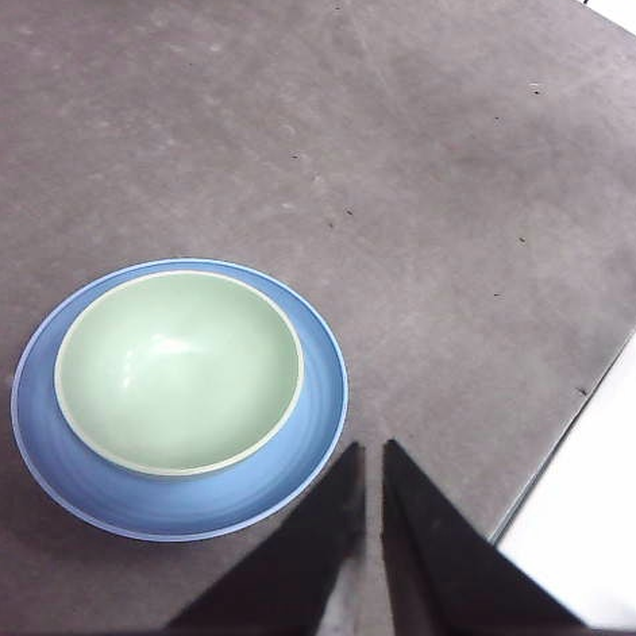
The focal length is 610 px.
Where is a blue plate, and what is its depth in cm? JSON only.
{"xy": [141, 507], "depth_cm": 32.9}
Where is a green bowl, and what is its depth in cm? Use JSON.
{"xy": [180, 369], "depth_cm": 38.9}
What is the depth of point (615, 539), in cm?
41.5
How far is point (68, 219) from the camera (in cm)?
47.1
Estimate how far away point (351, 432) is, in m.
0.416
